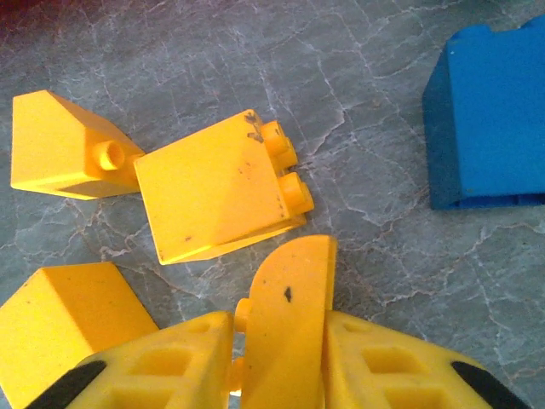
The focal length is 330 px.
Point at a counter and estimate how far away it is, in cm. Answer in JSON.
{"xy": [365, 51], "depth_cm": 11.6}
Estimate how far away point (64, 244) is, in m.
0.137
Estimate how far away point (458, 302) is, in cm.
10.0
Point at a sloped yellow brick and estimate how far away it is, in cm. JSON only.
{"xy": [214, 196], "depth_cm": 8.9}
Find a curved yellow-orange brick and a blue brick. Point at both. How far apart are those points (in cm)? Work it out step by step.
Curved yellow-orange brick: at (289, 307), depth ≈ 8.1 cm
Blue brick: at (490, 119), depth ≈ 7.5 cm
Offset in the image plane ≈ 6.3 cm
Depth offset = 8.1 - 7.5 = 0.6 cm
Straight-line distance = √(offset in the image plane² + depth offset²) = √(6.3² + 0.6²) = 6.3 cm
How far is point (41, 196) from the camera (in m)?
0.142
